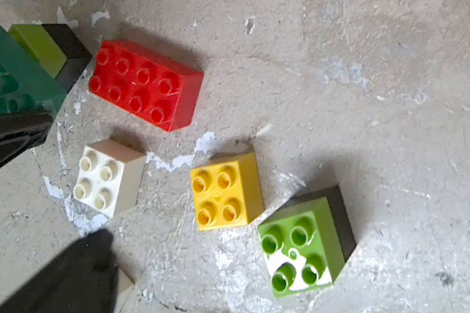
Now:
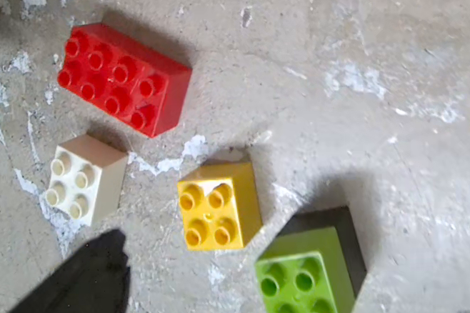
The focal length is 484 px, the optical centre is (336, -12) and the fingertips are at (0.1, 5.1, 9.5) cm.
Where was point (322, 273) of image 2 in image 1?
[315, 231]
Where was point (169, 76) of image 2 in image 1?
[184, 77]
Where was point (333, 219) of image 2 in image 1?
[325, 194]
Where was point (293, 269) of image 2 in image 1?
[290, 227]
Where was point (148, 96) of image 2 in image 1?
[167, 94]
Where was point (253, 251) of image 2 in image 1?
[256, 229]
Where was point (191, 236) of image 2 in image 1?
[202, 217]
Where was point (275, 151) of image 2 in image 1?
[275, 140]
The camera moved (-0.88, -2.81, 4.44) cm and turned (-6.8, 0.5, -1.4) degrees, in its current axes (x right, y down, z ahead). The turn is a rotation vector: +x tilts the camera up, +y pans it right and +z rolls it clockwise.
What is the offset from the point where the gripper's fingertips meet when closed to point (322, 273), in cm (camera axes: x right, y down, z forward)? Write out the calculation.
In image 1: (315, 231)
Lens distortion: small
Without the rotation = (315, 231) rotated by (6.8, -0.5, 1.4) degrees = (307, 162)
Disparity in y = 162 - 273 = -111 px
Pixels from centre = 162 - (-12) = 174 px
Depth = (focal length * move down - pixels from centre * move ahead) / disparity = (484 * (-2.81) - 174 * 4.44) / (-111) = (-1360.04 - 772.56) / (-111) = -2132.6 / (-111) = 19.2 cm
Right of the camera: about -0.6 cm
Down from the camera: about 10.6 cm
From the fingertips = (right, down, depth) - fingertips = (-0.6, 10.6, 19.2) - (0.1, 5.1, 9.5) = (-0.7, 5.5, 9.7) cm
Would the fingertips close on that exact spot? no
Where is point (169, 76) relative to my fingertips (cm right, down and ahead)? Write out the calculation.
In image 1: (184, 77)
Lens distortion: small
Without the rotation = (184, 77) rotated by (6.8, -0.5, 1.4) degrees = (180, 15)
Disparity in y = 15 - 76 = -61 px
Pixels from centre = 15 - (-12) = 27 px
Depth = (focal length * move down - pixels from centre * move ahead) / disparity = (484 * (-2.81) - 27 * 4.44) / (-61) = (-1360.04 - 119.88) / (-61) = -1479.92 / (-61) = 24.3 cm
Right of the camera: about -8.4 cm
Down from the camera: about 4.1 cm
From the fingertips = (right, down, depth) - fingertips = (-8.4, 4.1, 24.3) - (0.1, 5.1, 9.5) = (-8.5, -1.0, 14.8) cm
Would the fingertips close on that exact spot? no
